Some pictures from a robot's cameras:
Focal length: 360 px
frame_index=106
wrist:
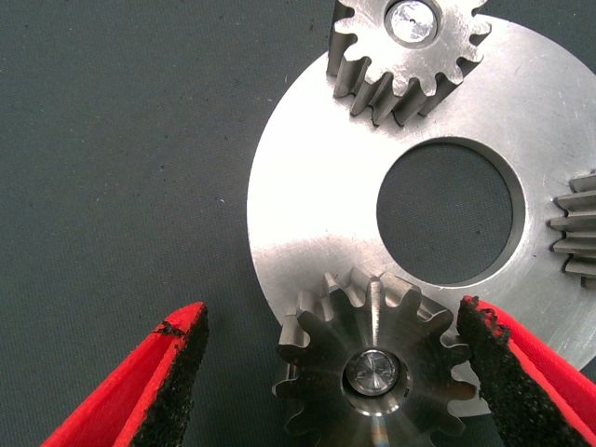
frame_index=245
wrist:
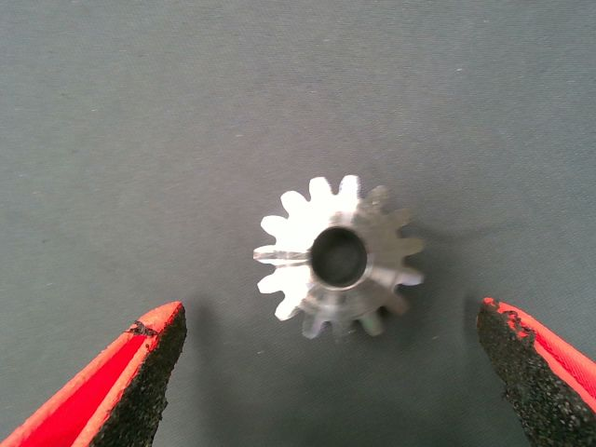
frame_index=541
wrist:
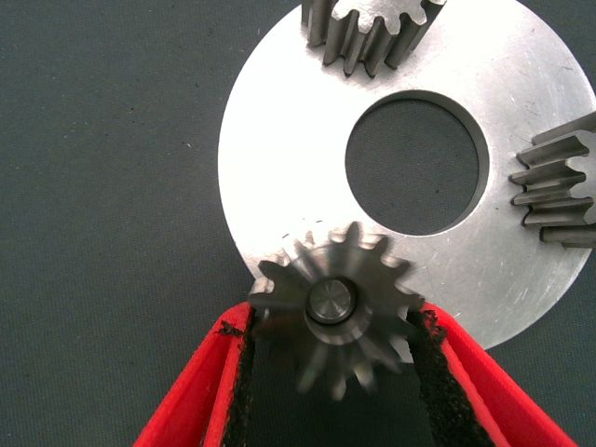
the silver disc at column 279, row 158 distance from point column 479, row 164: 2.9 in
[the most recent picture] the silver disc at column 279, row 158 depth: 5.0 in
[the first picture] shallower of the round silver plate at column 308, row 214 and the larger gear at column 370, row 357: The larger gear
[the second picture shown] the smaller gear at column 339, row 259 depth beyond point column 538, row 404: 1.5 in
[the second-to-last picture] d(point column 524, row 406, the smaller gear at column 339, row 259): 2.3 in
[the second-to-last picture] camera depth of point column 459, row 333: 4.4 in
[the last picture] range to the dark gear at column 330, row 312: 3.4 in
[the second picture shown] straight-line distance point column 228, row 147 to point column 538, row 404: 4.2 in
